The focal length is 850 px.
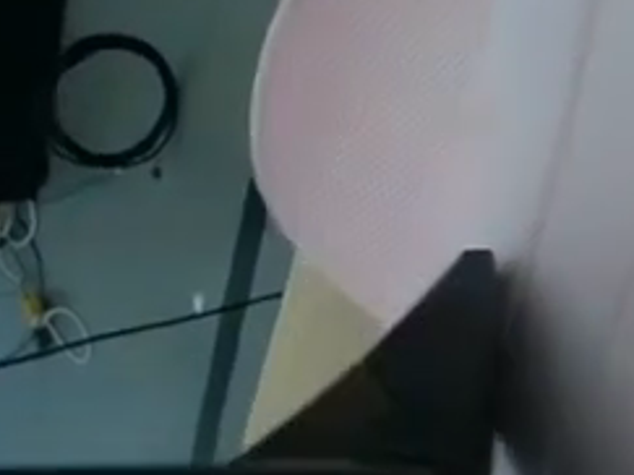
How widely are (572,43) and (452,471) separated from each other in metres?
0.05

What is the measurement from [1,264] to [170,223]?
709mm

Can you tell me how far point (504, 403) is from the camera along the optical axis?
3.59 inches

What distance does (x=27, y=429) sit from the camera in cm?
248.5

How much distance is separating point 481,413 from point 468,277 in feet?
0.08

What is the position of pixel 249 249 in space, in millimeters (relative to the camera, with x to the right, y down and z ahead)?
(-125, 20, 1730)

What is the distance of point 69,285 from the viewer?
7.316 ft

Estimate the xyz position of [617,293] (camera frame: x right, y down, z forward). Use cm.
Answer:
(2.9, 0.6, 8.0)

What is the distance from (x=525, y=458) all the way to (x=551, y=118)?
3.7cm

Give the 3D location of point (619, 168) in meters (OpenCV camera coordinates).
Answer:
(0.030, -0.007, 0.082)

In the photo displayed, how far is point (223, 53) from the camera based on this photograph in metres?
1.70

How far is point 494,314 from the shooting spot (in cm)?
8.7

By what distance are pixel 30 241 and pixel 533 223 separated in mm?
2327

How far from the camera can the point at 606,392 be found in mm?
80

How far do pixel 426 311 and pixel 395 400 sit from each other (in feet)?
0.06

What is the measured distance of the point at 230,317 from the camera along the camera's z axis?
1.80 metres

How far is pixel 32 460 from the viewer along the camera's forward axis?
2487 millimetres

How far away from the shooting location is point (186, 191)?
6.047 ft
